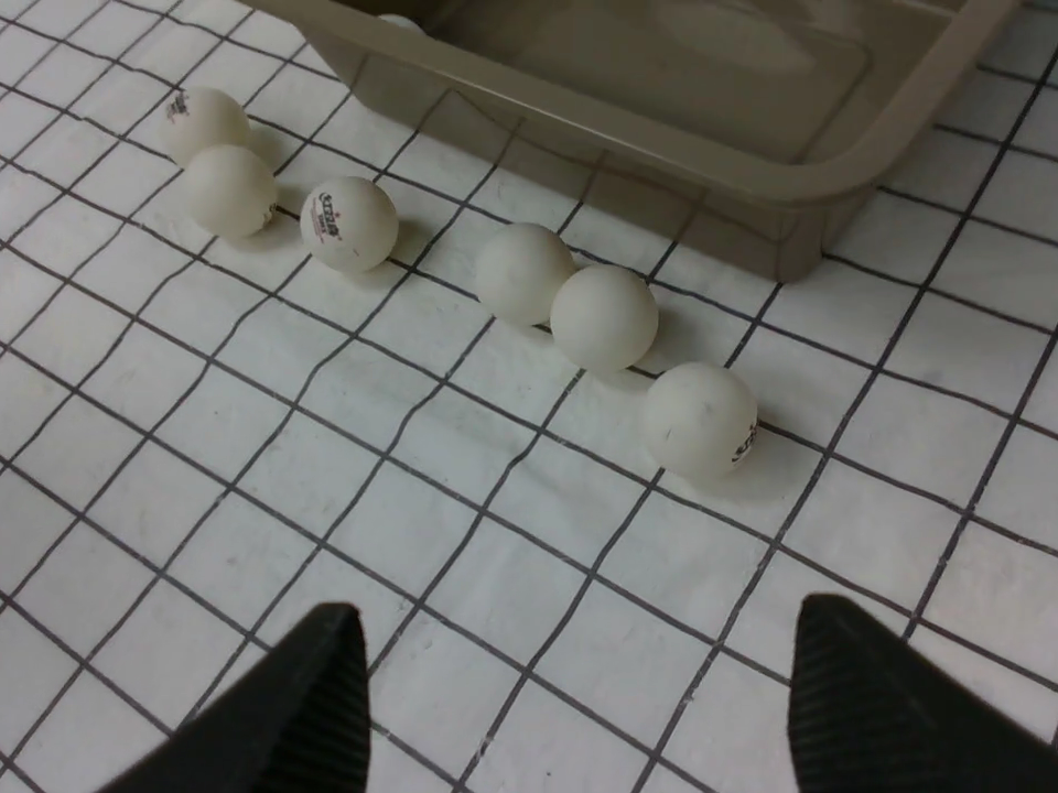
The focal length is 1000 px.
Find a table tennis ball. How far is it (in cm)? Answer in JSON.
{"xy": [701, 405], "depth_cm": 27.2}
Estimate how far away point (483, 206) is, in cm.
34.6
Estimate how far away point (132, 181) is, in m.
0.408
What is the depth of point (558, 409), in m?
0.305
